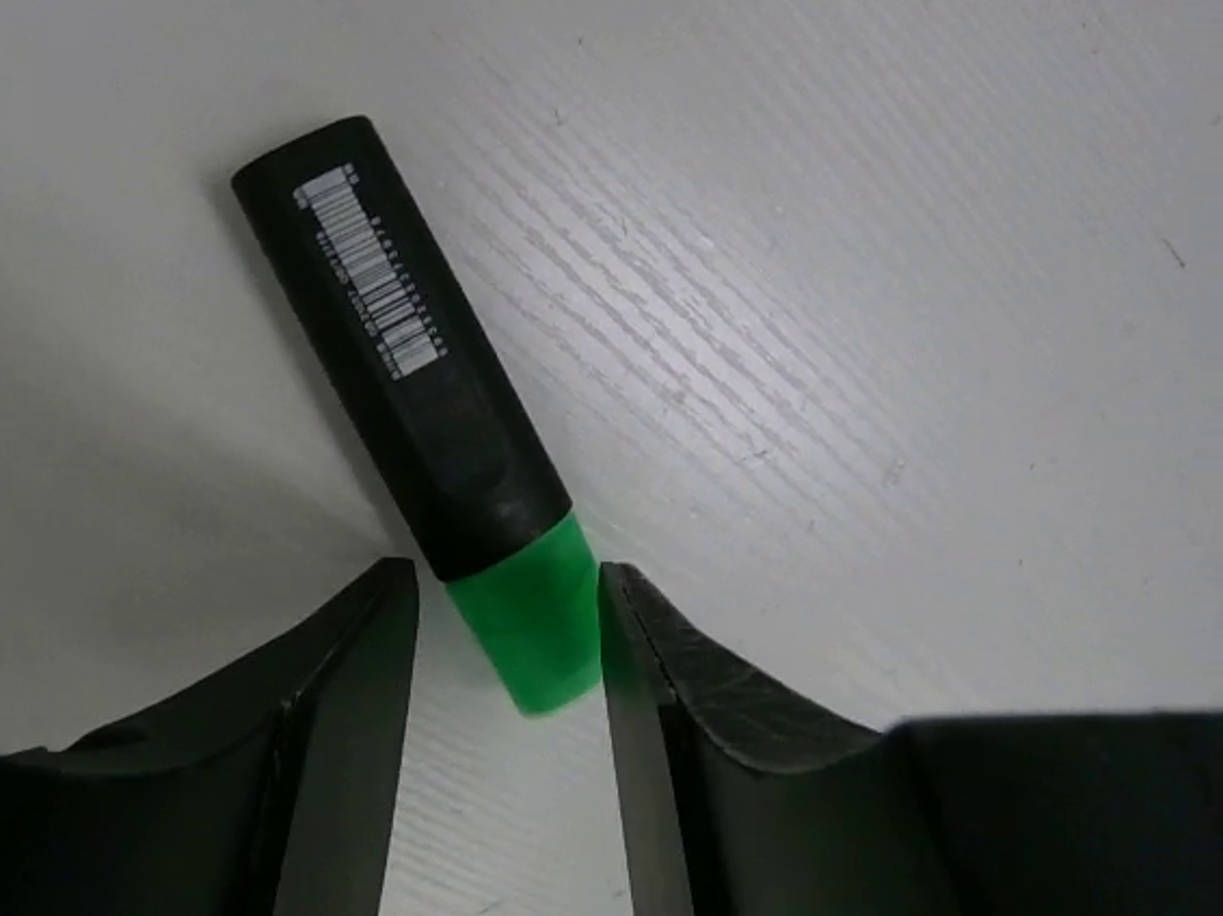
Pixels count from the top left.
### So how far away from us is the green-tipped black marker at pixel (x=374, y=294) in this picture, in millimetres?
131 millimetres

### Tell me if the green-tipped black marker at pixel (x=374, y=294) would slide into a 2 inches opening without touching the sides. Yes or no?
yes

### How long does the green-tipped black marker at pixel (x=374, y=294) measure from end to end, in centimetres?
10.4 centimetres

